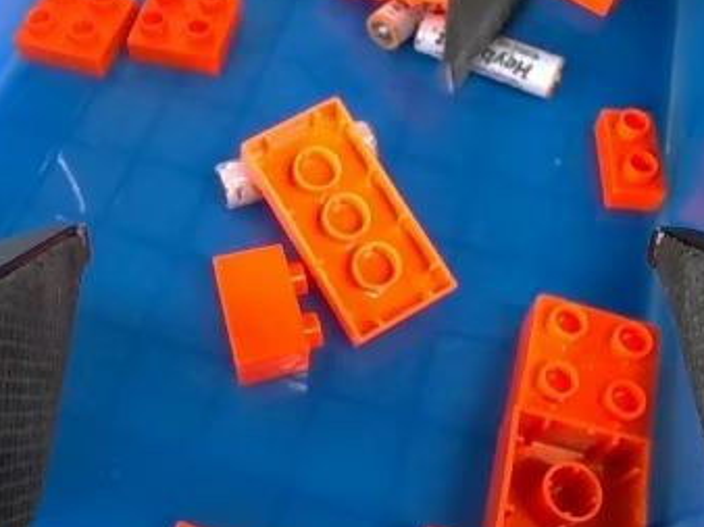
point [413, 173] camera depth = 24 centimetres
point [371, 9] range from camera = 27 centimetres
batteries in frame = yep
